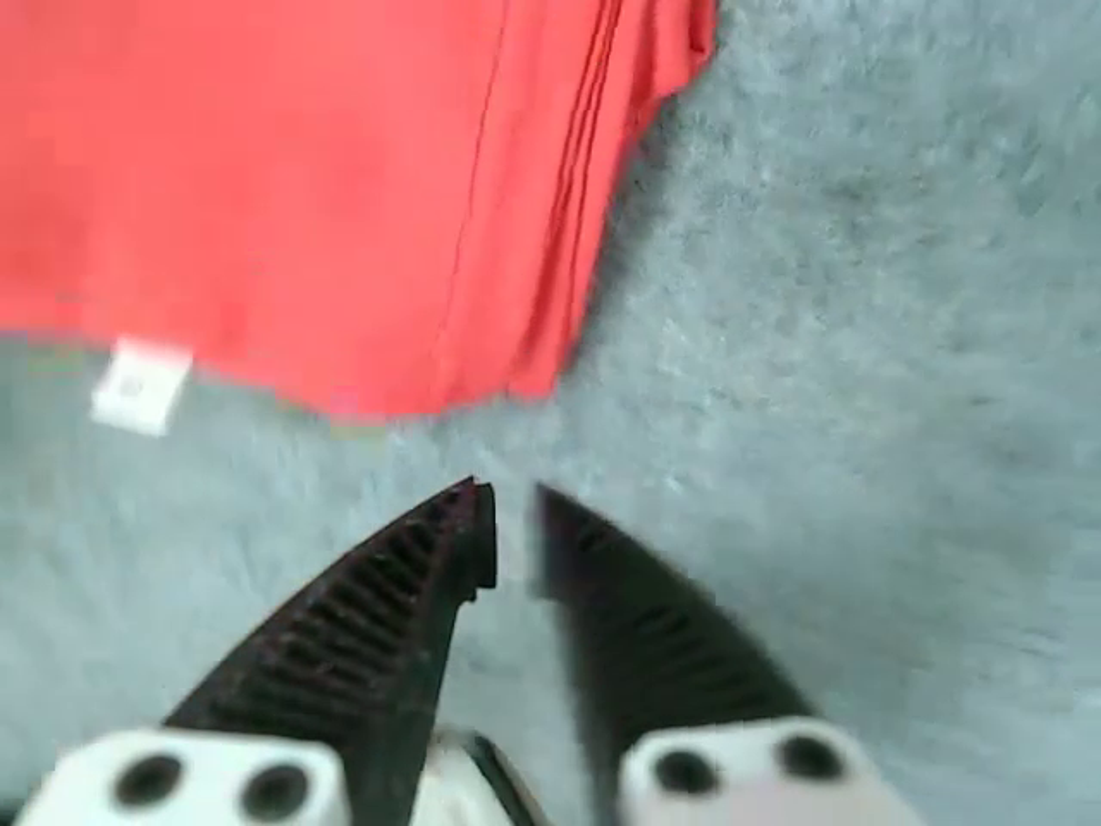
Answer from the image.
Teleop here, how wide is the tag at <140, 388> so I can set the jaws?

I'd say 2.0 centimetres.

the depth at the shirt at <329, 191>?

Looks like 18.3 centimetres.

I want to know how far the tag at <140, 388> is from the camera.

Roughly 20.3 centimetres.

